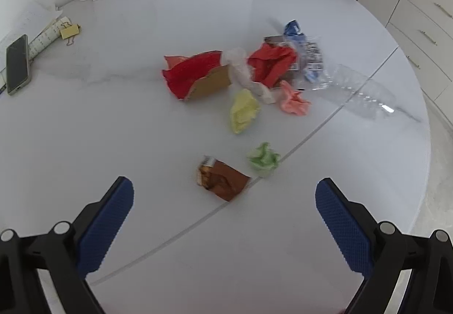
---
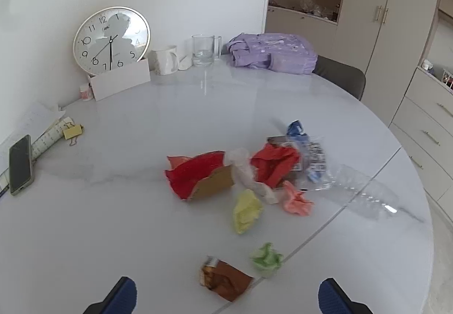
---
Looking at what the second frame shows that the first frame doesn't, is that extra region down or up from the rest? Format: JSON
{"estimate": "up"}
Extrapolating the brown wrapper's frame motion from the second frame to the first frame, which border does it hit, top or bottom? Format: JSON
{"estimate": "top"}
